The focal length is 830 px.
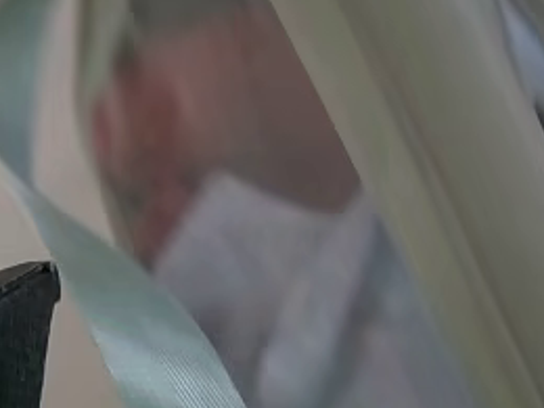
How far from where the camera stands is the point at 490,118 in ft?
0.290

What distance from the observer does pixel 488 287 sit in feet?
0.270

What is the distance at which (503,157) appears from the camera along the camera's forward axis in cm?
8.7

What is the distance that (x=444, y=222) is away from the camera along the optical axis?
0.085m

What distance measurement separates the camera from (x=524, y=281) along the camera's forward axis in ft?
0.270

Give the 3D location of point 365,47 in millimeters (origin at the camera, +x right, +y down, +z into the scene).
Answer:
(10, -17, 91)

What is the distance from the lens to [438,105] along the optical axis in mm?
88

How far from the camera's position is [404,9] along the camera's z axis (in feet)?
0.302

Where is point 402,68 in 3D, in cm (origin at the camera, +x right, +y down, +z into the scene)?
(1.4, -1.4, 8.9)

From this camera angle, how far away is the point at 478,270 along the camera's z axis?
8.3 centimetres

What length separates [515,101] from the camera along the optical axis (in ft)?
0.302

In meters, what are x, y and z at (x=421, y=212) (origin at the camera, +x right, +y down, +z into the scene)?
(0.016, 0.001, 0.087)
